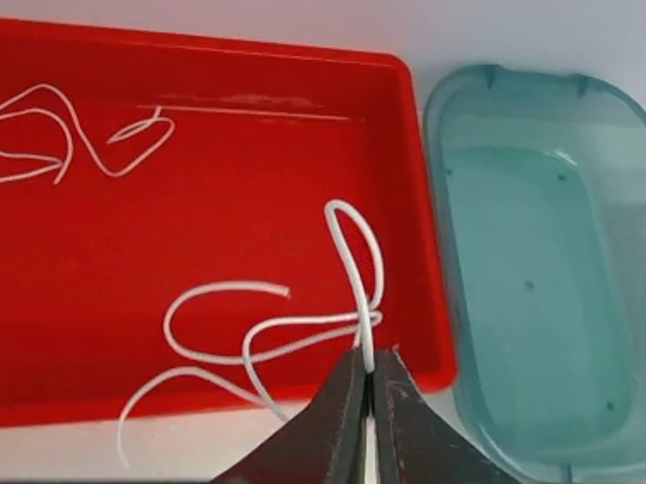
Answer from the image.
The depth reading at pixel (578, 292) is 63.4 cm.
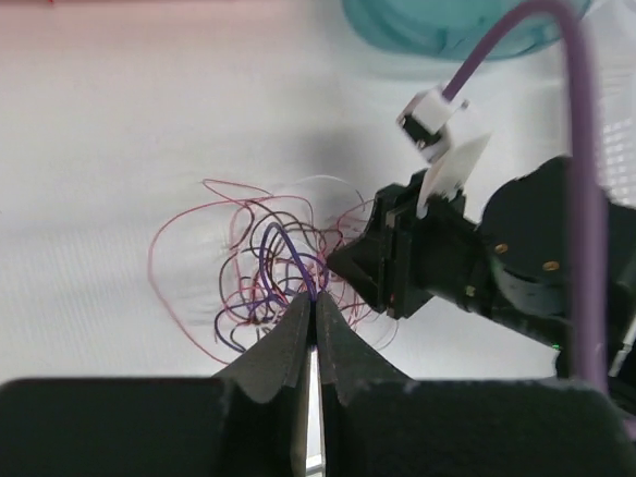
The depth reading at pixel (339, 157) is 41.1 cm.
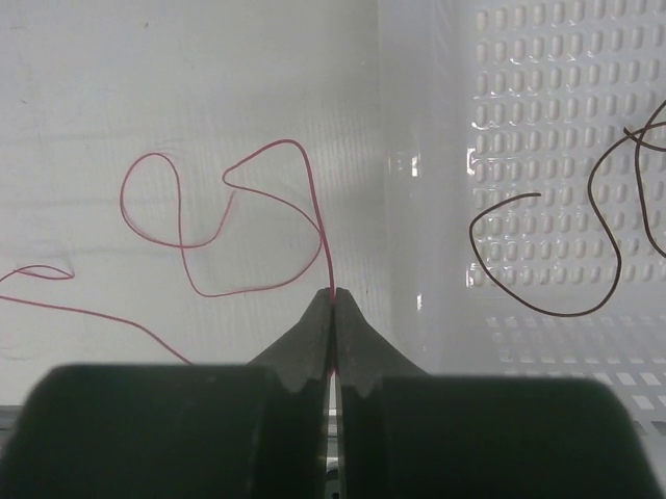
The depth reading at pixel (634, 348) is 24.7 cm.
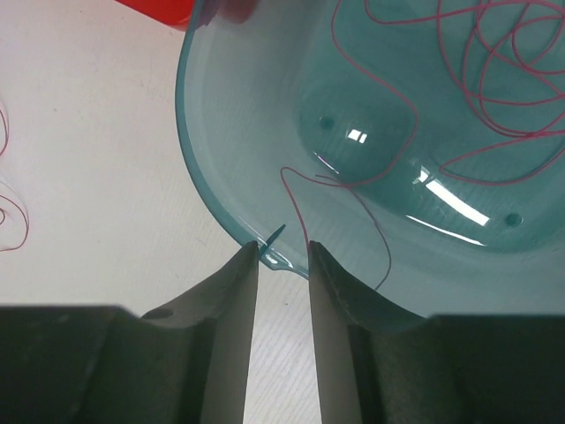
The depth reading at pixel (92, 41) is 27.0 cm.
